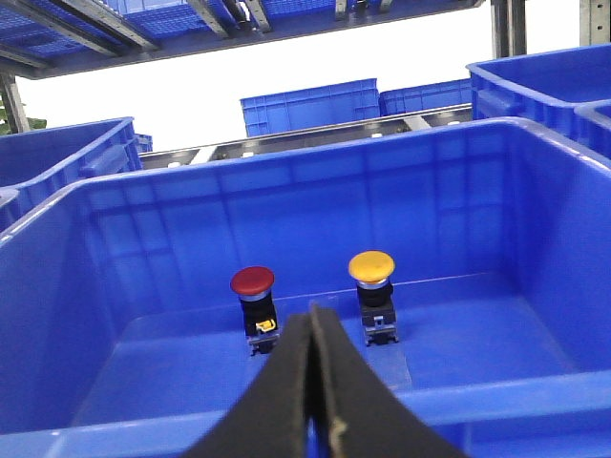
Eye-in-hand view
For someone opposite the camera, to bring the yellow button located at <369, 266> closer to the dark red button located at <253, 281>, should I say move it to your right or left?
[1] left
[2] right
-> [2] right
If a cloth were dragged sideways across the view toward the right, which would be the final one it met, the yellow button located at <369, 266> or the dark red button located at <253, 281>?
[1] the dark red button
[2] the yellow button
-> [2] the yellow button
